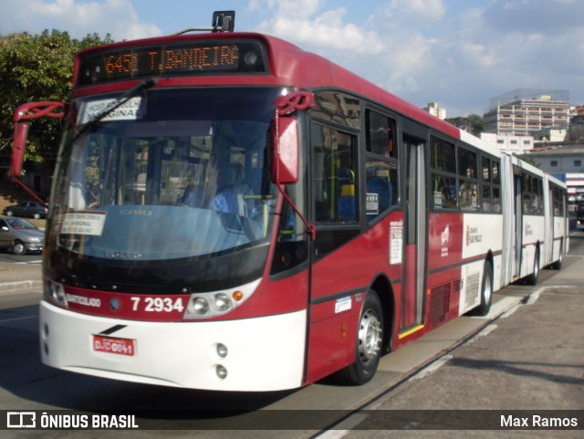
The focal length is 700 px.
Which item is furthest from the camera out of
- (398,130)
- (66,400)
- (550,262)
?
(550,262)

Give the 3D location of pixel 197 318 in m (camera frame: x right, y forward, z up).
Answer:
(-0.70, 5.14, -0.73)

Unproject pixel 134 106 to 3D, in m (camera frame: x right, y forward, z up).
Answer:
(-1.30, 5.77, 0.94)

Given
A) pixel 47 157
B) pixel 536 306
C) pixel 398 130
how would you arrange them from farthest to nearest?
pixel 47 157, pixel 536 306, pixel 398 130

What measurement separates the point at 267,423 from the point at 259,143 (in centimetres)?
230

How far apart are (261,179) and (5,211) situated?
4680 centimetres

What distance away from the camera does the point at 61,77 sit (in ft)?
86.6

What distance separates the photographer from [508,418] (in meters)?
5.86

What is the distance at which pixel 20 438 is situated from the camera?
5355 mm

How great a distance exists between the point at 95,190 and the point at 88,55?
139 centimetres

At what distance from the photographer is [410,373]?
7.68 metres

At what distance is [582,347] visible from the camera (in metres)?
8.84

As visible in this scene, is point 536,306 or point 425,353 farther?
point 536,306

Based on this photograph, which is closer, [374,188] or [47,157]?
[374,188]

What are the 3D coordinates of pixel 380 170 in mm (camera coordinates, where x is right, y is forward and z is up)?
(936, 7410, 524)

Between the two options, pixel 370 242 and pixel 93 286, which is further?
pixel 370 242

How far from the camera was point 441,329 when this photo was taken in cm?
1104

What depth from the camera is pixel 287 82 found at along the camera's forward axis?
222 inches

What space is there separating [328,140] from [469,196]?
563cm

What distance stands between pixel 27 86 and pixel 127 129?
2253cm

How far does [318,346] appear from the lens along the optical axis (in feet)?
19.1

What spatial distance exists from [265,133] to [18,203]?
49100 millimetres

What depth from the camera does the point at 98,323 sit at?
17.8 ft
